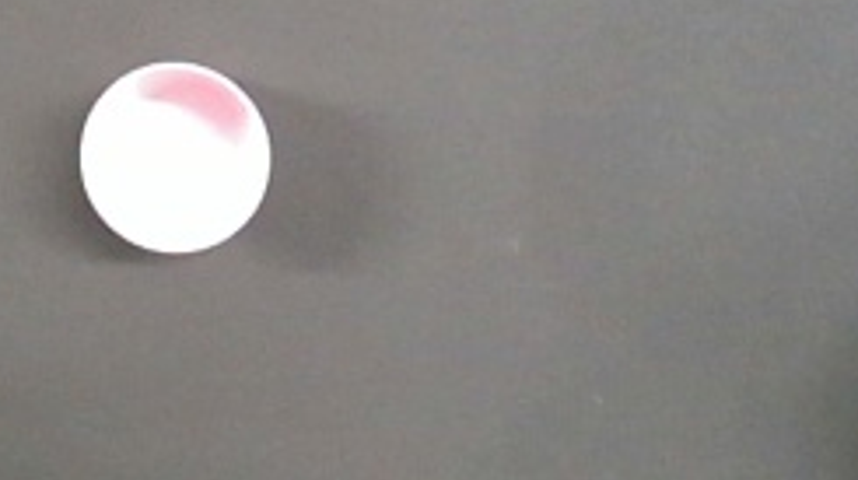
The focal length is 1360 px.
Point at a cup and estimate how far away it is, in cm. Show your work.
Position in the image: (176, 159)
Edge pixels: (78, 157), (271, 157)
Size in the image = 271 - 78 = 193 px
Physical size ≈ 8.6 cm
Depth = focal length · physical size / size in the image = 1360 · 8.6 / 193 = 60.6 cm
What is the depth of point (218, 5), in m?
0.622
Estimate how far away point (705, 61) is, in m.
0.619
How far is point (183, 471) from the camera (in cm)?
65.0
